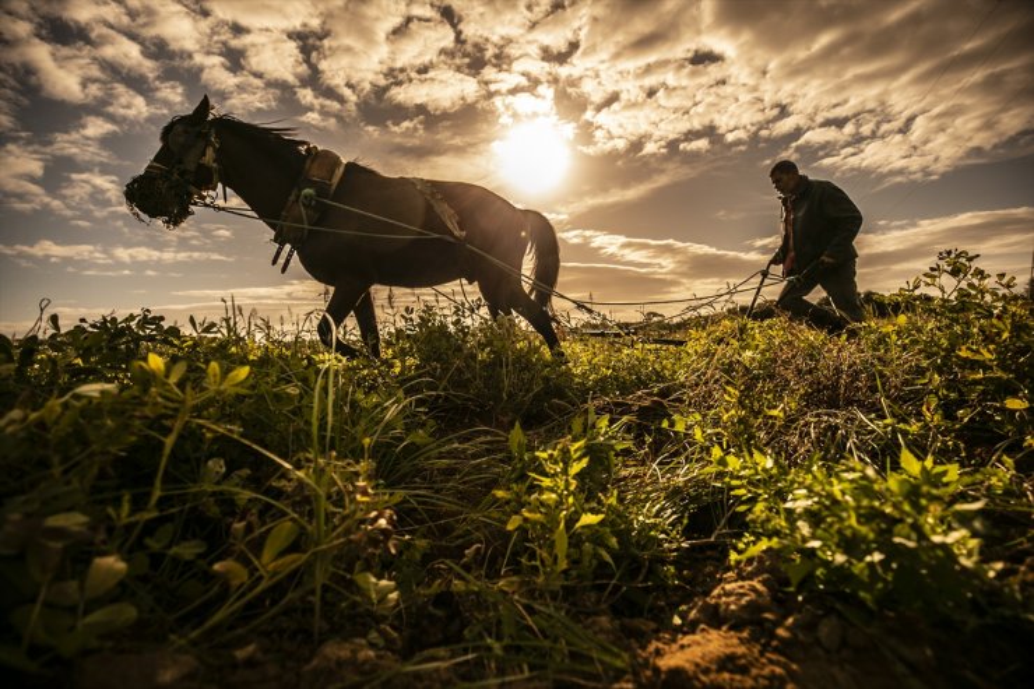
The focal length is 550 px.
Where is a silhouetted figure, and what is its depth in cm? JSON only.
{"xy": [816, 248], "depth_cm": 409.2}
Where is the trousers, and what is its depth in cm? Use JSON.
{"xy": [833, 288], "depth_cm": 395.1}
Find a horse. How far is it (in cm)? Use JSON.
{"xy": [355, 221], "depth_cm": 323.9}
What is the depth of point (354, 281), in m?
3.279
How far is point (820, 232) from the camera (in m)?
4.110
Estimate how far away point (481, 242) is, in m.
3.748
